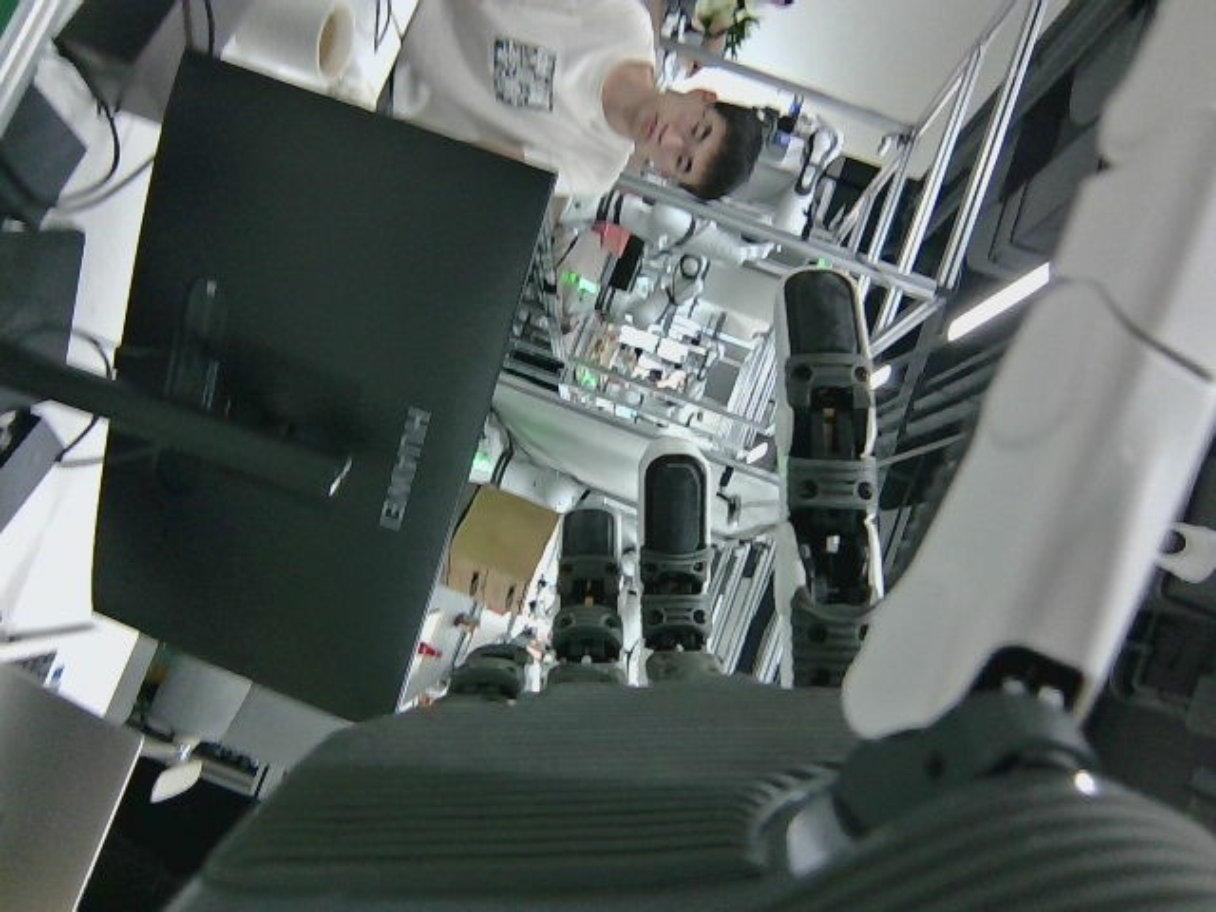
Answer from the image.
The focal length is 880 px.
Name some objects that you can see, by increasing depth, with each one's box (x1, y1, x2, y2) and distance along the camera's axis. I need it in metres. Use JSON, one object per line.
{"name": "black computer monitor", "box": [93, 55, 553, 720], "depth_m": 0.695}
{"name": "silver laptop", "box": [0, 665, 141, 912], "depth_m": 0.786}

